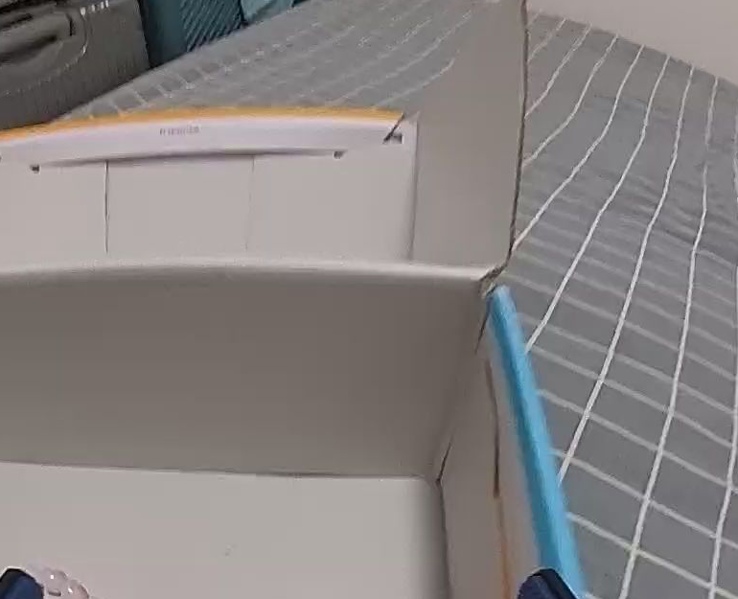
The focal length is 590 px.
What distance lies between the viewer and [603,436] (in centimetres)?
30.8

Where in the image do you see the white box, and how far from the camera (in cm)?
(128, 356), 21.6 cm

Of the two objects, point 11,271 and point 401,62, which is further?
point 401,62

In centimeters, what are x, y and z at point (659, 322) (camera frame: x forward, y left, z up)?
(40.9, -22.0, -0.8)

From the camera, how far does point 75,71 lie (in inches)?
29.66

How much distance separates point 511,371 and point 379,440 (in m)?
0.098

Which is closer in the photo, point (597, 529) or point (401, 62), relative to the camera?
point (597, 529)

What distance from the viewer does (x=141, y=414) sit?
0.238 meters

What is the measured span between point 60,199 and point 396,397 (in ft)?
1.044

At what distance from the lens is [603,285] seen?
439 millimetres

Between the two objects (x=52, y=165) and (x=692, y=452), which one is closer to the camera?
(x=692, y=452)

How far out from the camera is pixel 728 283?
0.477 m

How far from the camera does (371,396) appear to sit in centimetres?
23.6

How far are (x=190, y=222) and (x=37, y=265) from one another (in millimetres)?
229

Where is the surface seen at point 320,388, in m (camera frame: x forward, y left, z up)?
(0.232, 0.019, -0.035)

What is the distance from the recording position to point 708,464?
0.301 metres

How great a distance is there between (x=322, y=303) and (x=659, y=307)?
0.329 m

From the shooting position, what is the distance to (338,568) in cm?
23.4
